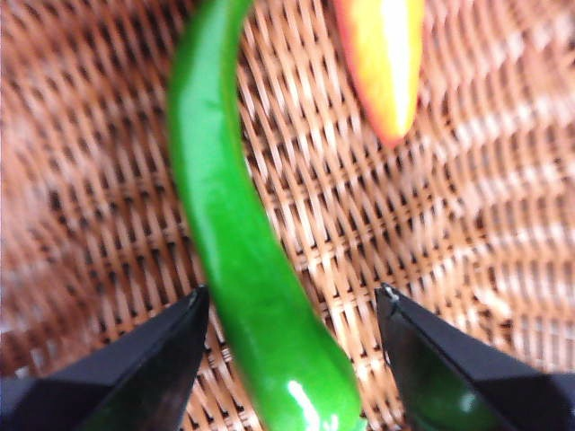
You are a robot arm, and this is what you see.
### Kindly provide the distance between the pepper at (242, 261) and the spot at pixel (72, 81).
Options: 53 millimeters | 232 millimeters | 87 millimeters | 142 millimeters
87 millimeters

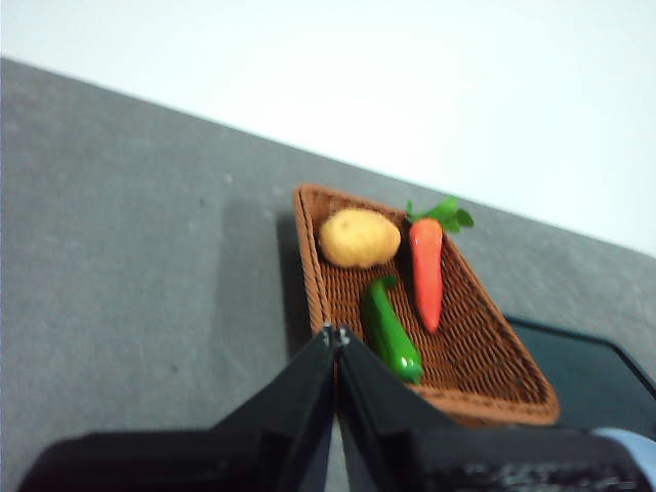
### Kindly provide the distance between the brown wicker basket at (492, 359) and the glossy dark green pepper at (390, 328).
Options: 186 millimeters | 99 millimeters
99 millimeters

